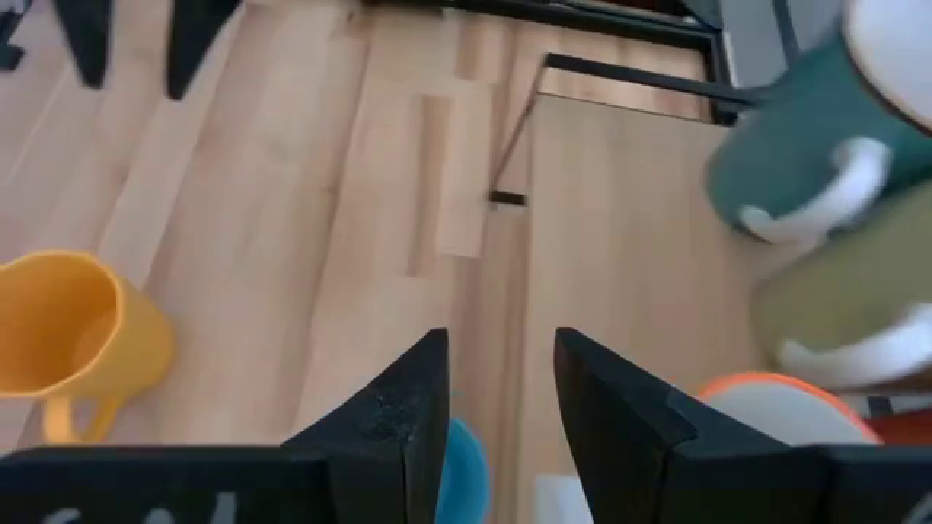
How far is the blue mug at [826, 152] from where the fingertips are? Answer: 208 millimetres.
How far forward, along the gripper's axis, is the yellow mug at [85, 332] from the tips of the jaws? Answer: 216 millimetres.
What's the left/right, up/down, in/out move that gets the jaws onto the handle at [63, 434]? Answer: 242 millimetres to the left / 131 millimetres down / 125 millimetres forward.
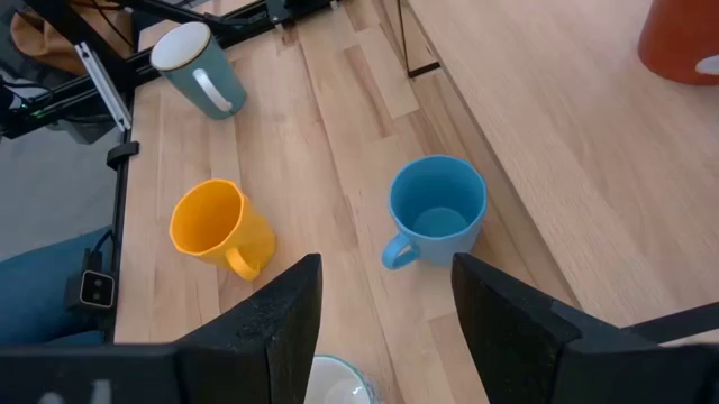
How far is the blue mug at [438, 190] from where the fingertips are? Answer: 290 millimetres.
